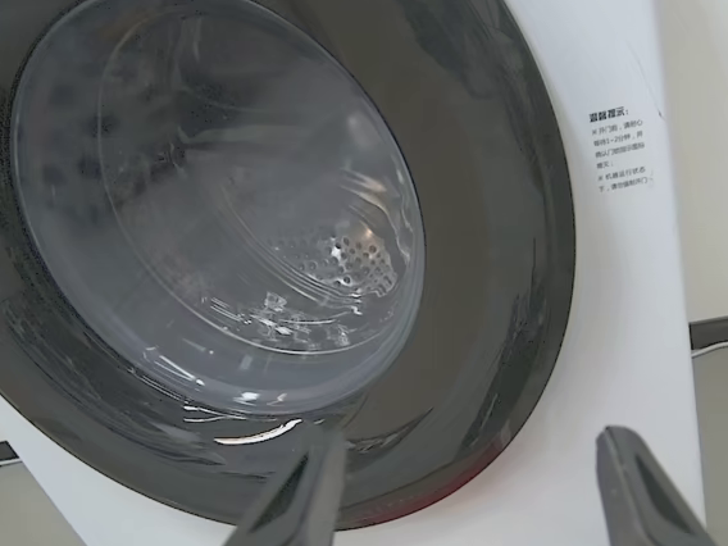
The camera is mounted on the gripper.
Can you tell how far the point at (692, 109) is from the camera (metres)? Its depth is about 0.73m.
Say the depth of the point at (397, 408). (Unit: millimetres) About 440mm from the camera.
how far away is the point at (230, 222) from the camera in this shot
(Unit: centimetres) Estimated at 49cm.
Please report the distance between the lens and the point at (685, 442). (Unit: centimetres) It's about 42cm away.
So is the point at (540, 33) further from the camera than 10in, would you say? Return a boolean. true
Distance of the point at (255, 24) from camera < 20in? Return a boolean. true
